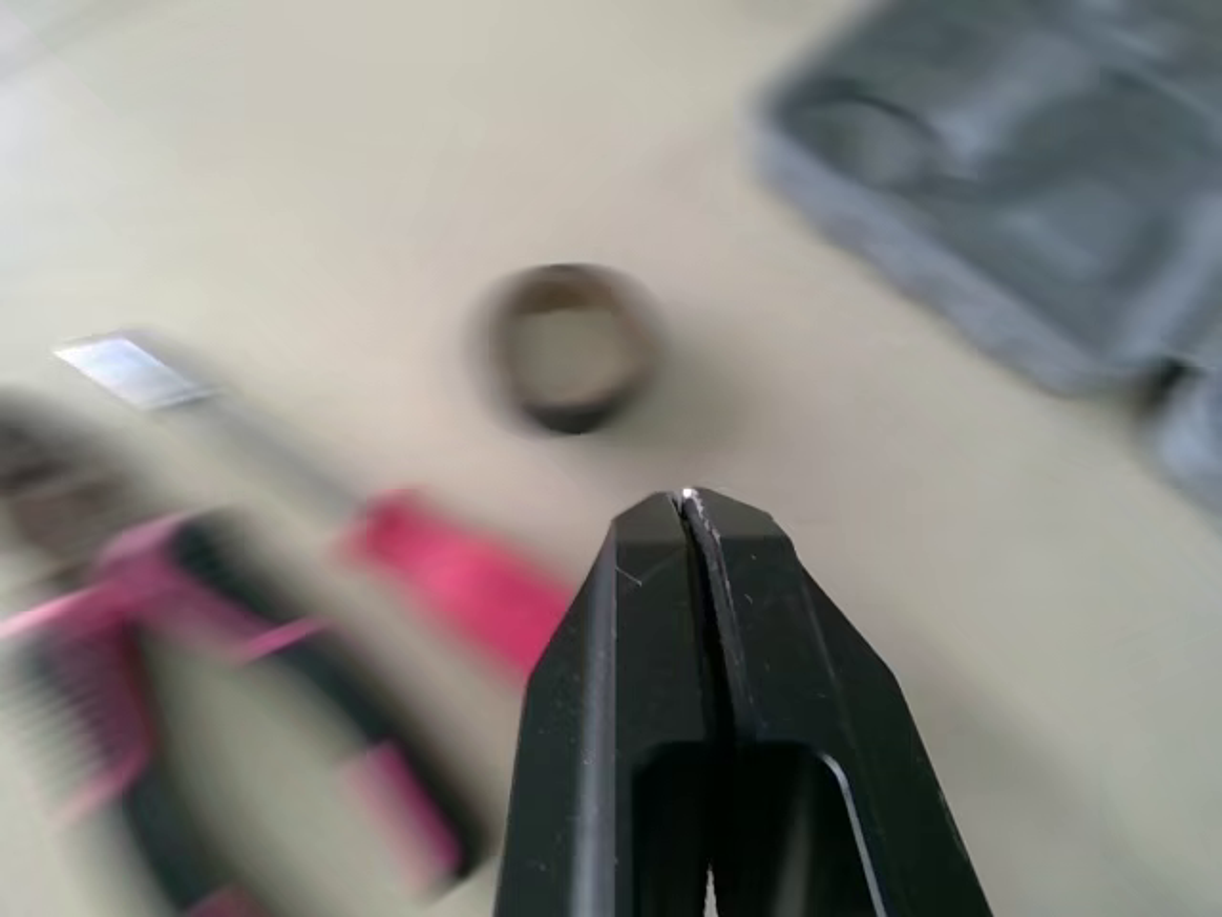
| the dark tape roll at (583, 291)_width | 4 centimetres. |
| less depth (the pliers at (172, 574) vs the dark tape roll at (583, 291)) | The pliers. |
